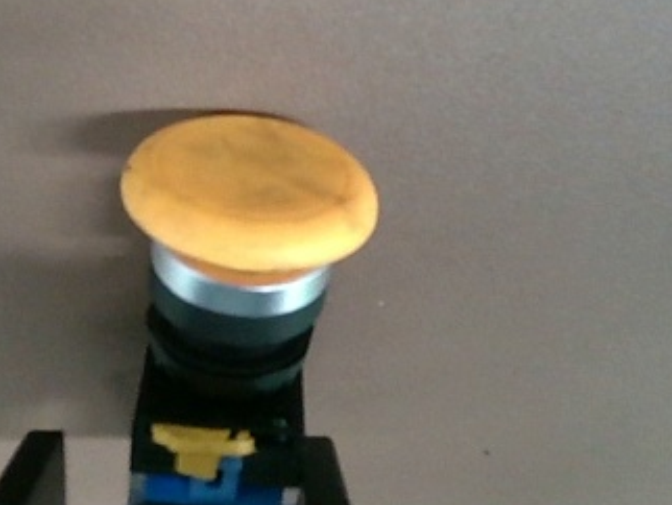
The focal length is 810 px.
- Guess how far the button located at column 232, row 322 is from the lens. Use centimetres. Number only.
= 12.2
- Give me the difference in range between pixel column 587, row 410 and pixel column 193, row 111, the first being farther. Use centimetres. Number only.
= 6.1
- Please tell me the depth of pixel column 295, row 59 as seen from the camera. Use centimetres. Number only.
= 12.8
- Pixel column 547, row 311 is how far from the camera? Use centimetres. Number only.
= 17.1
